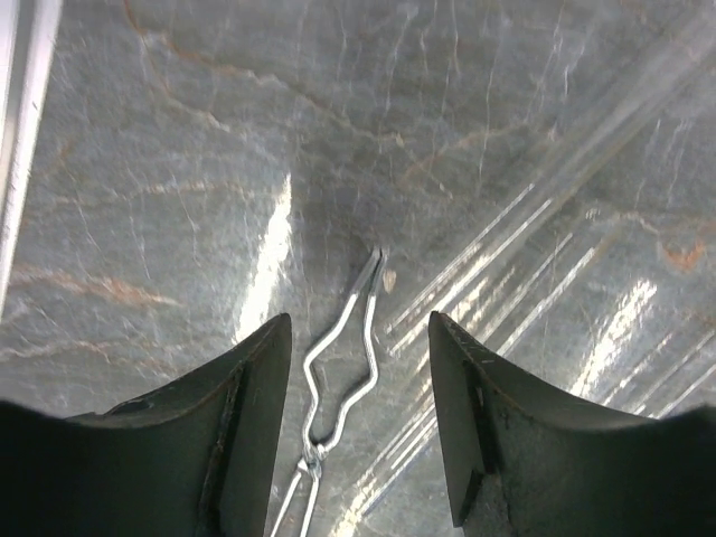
Tell me how far into the scene the surface at x=565, y=173 sits, measured from the camera. [cm] Format: JSON -> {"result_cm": 17.3}
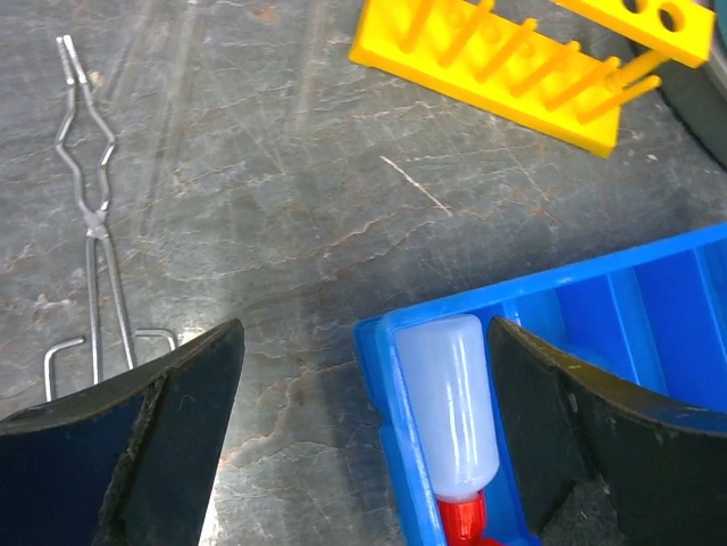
Tell me how far into the scene the surface at x=364, y=61 sits, measured from the camera. [cm] Format: JSON -> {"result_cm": 33.5}
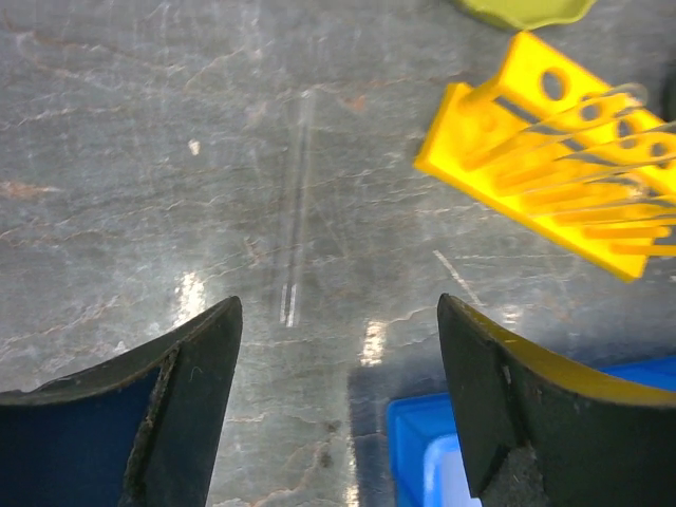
Tell me how far into the scene the surface at x=392, y=57 sits, measured from the camera. [cm] Format: JSON -> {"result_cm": 33.1}
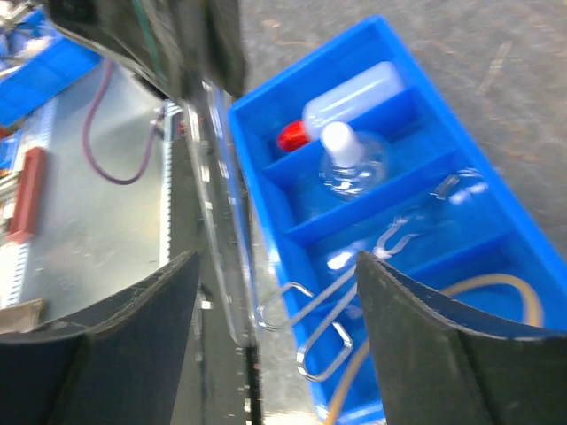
Tell me how far into the scene the surface at x=462, y=280 sits, measured from the camera. [cm] Format: JSON -> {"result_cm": 31.4}
